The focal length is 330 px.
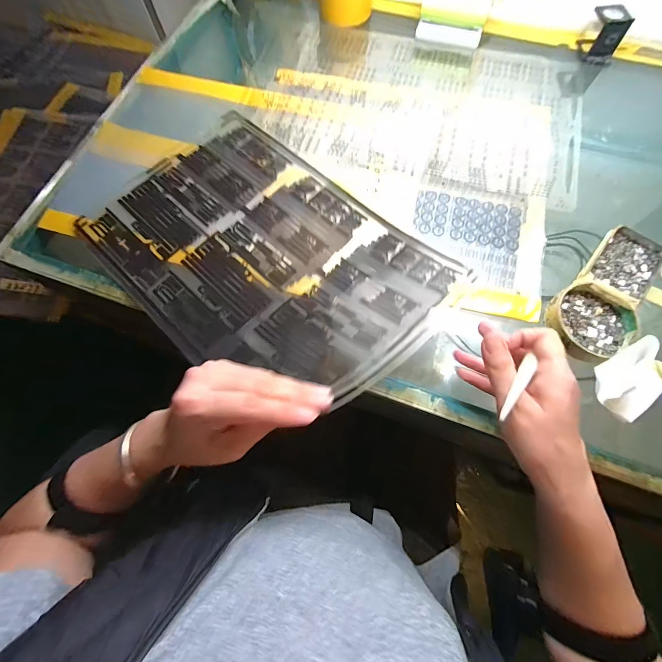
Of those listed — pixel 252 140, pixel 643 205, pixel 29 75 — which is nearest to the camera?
pixel 252 140

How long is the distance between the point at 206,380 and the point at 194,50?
0.684 meters

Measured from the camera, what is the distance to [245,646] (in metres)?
0.173

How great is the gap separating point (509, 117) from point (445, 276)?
297 mm

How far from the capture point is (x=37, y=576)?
0.632 feet

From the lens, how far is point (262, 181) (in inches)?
16.99

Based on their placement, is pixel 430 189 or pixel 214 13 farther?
pixel 214 13

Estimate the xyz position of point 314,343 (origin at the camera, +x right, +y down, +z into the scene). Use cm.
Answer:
(-1.6, 1.2, 32.9)

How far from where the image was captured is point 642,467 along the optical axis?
321mm

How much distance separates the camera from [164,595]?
0.190m

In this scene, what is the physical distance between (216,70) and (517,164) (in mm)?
631

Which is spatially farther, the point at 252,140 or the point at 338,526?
the point at 252,140

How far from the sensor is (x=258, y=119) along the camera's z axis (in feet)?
1.555

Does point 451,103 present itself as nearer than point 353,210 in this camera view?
No

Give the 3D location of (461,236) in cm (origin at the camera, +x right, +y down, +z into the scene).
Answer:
(15.9, -11.5, 40.2)

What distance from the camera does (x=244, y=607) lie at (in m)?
0.191

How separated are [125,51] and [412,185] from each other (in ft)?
3.689

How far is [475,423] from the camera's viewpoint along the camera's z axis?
0.335 metres

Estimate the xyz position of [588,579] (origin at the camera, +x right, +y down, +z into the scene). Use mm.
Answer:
(185, 179, 238)

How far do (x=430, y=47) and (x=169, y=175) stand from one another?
463mm

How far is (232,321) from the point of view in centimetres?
36.1

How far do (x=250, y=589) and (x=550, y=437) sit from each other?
0.222m

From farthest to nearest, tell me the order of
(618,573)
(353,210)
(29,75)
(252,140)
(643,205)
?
(29,75) > (643,205) > (252,140) > (353,210) > (618,573)
